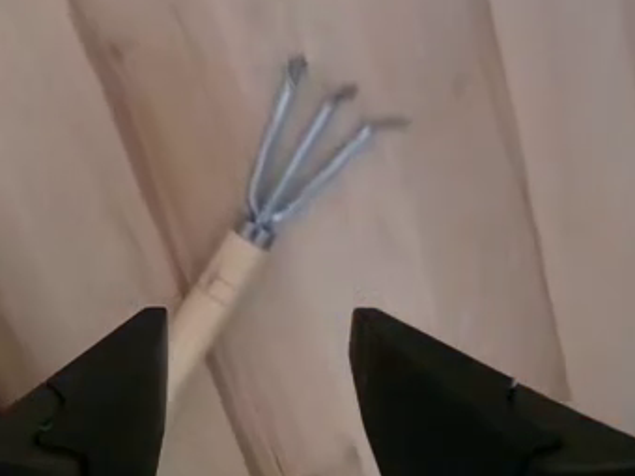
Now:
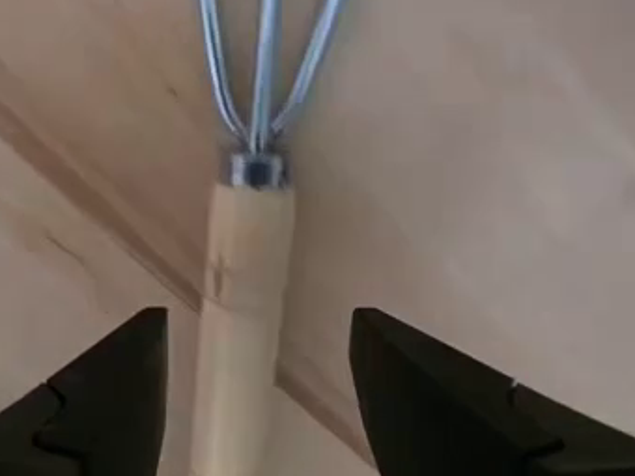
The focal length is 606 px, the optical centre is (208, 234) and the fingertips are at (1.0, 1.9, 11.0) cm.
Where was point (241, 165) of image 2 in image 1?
[250, 228]
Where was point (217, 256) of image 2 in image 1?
[215, 268]
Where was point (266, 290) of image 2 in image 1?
[233, 295]
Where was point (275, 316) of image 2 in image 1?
[230, 310]
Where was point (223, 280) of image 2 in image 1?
[213, 282]
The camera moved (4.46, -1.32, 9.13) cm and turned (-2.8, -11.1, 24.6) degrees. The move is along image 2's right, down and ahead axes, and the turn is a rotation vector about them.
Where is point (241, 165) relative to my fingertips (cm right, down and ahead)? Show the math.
In image 1: (250, 228)
Lens distortion: small
Corrected for the turn = (250, 228) rotated by (2.8, 11.1, -24.6) degrees = (355, 156)
Parallax in x = 355 - 241 = 114 px
Pixels from centre = 355 - 208 = 147 px
Depth = (focal length · move right - pixels from centre · move ahead) / parallax = (606 · 4.46 - 147 · 9.13) / 114 = (2702.76 - 1342.11) / 114 = 1360.65 / 114 = 11.9 cm
Right of the camera = (x - centre x) · depth / focal length = (241 - 208) · 11.9 / 606 = 0.6 cm
Down from the camera = (y - centre y) · depth / focal length = (165 - 234) · 11.9 / 606 = -1.4 cm
From the fingertips = (right, down, depth) - fingertips = (0.6, -1.4, 11.9) - (1.0, 1.9, 11.0) = (-0.4, -3.3, 0.9) cm
If I closed now, would that point be between the fingertips? no
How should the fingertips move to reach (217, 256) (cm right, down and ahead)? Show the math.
In image 1: (215, 268)
Lens distortion: small
Corrected for the turn = (215, 268) rotated by (2.8, 11.1, -24.6) degrees = (338, 208)
Parallax in x = 338 - 217 = 121 px
Pixels from centre = 338 - 208 = 130 px
Depth = (focal length · move right - pixels from centre · move ahead) / parallax = (606 · 4.46 - 130 · 9.13) / 121 = (2702.76 - 1186.9) / 121 = 1515.86 / 121 = 12.5 cm
Right of the camera = (x - centre x) · depth / focal length = (217 - 208) · 12.5 / 606 = 0.2 cm
Down from the camera = (y - centre y) · depth / focal length = (256 - 234) · 12.5 / 606 = 0.5 cm
From the fingertips = (right, down, depth) - fingertips = (0.2, 0.5, 12.5) - (1.0, 1.9, 11.0) = (-0.8, -1.4, 1.5) cm
If I closed now, would that point be between the fingertips? no
